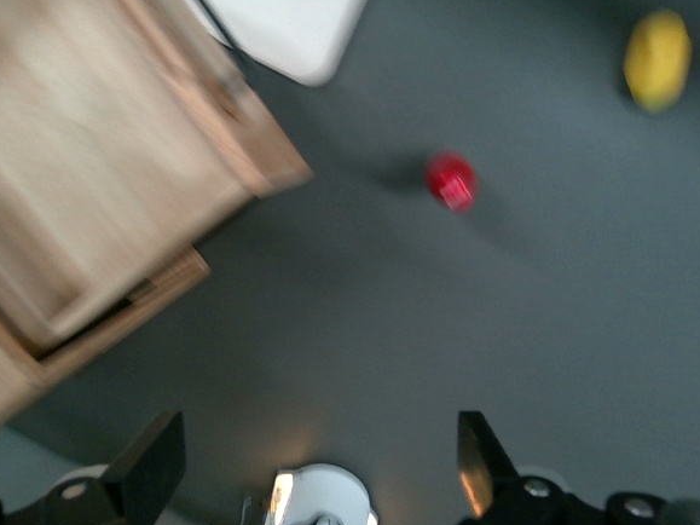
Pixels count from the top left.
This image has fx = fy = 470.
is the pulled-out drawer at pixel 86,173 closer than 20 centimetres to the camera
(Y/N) N
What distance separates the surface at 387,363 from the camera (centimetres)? 72.4 centimetres
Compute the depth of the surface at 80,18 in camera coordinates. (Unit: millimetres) 374 millimetres
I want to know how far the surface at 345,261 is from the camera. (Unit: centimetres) 68.6 centimetres
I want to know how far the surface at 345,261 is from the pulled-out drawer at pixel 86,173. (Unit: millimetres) 369 millimetres
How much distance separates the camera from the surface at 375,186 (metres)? 0.649 metres
